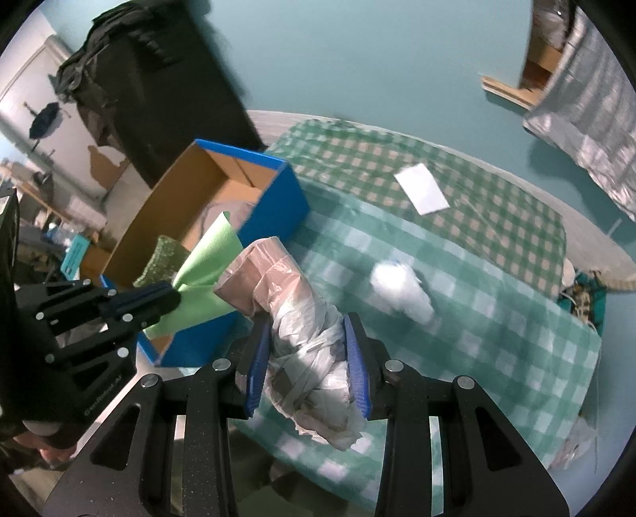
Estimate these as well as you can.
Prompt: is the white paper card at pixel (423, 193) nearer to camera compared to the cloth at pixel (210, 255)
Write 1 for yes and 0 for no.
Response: 0

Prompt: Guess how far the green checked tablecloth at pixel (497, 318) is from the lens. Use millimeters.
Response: Looking through the camera, the green checked tablecloth at pixel (497, 318) is about 260mm away.

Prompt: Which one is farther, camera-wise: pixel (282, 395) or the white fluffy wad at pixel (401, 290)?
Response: For pixel (282, 395) versus the white fluffy wad at pixel (401, 290), the deeper object is the white fluffy wad at pixel (401, 290).

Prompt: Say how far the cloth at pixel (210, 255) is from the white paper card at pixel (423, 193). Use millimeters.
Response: Going straight from the cloth at pixel (210, 255) to the white paper card at pixel (423, 193) covers 722mm.

